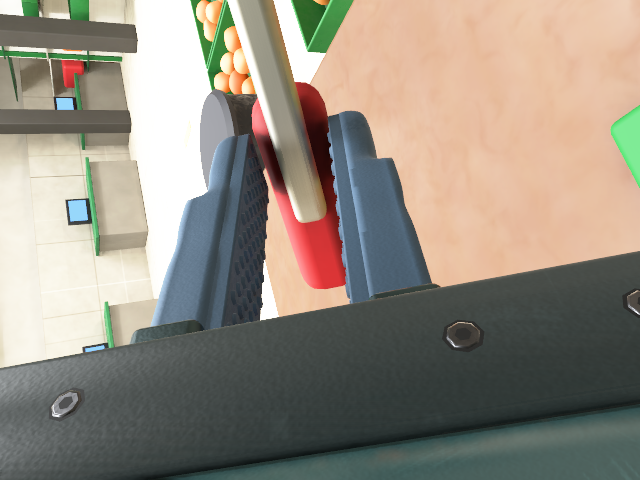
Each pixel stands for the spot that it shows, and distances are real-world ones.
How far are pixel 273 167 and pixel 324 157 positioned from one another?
0.60 inches

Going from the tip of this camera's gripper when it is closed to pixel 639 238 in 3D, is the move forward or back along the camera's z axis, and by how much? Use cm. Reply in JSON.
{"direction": "forward", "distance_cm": 16.8}

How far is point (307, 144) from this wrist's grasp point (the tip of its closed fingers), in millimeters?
11

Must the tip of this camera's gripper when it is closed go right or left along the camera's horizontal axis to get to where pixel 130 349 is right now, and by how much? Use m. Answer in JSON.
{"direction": "left", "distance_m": 0.019}

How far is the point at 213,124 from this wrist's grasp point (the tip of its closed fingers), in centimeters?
197.2

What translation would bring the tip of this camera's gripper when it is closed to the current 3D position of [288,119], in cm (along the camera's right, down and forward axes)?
(-0.1, -0.6, -1.7)

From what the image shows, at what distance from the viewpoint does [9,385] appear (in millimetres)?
70

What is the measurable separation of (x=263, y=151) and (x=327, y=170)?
20mm

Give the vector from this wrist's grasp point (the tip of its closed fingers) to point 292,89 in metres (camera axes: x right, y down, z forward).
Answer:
(0.000, -0.013, -0.020)

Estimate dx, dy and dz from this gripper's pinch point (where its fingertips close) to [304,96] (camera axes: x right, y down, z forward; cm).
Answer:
(0.3, -1.4, -0.9)

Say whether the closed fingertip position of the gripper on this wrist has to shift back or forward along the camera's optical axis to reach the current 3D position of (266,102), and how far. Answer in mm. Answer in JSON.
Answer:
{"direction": "back", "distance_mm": 20}

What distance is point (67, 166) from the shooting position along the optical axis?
8599 mm

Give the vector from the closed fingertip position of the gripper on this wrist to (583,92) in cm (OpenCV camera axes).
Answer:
(18.4, -7.4, 19.1)

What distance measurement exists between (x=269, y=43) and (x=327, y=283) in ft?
0.282

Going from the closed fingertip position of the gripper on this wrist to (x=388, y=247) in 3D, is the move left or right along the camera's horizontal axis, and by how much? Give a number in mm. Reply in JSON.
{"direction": "right", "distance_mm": 19}

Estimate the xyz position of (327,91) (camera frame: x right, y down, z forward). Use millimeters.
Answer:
(10, -193, 660)

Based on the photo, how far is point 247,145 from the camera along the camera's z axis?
13.9cm

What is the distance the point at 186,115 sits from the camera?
15.973ft

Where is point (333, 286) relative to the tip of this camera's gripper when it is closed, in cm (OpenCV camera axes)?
(1.2, 4.2, 3.0)

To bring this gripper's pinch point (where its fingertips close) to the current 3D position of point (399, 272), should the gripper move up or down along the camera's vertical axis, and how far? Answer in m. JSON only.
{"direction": "down", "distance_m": 0.031}
